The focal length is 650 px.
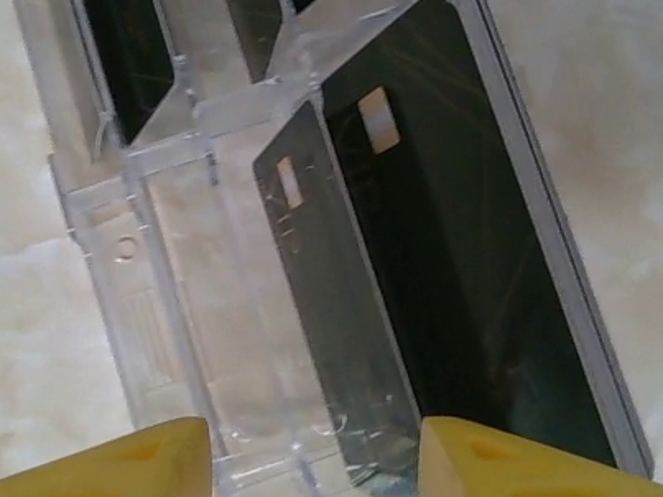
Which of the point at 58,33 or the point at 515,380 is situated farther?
the point at 58,33

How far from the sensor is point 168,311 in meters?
0.214

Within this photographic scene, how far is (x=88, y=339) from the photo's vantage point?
0.699 ft

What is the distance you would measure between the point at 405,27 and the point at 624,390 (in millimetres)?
67

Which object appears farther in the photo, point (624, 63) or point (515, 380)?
point (624, 63)

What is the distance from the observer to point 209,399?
0.697 feet

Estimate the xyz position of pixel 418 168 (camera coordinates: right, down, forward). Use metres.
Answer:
(0.015, -0.014, 0.114)

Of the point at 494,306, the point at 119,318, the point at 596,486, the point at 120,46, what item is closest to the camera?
the point at 596,486

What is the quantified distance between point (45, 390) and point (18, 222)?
0.056 metres

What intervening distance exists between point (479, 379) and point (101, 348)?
0.142m

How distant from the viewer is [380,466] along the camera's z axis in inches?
5.55

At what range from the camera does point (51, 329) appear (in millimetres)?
213

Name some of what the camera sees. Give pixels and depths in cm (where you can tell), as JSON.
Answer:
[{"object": "clear plastic rack", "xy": [196, 298]}, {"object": "black cards", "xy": [451, 298], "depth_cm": 11.6}]

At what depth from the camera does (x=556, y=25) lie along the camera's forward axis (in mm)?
219

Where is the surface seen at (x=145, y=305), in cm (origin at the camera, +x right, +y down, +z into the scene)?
(-6.1, 1.9, 21.4)

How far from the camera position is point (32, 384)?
0.696ft

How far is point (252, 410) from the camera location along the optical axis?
0.700 feet

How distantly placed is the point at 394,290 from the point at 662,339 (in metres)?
0.135
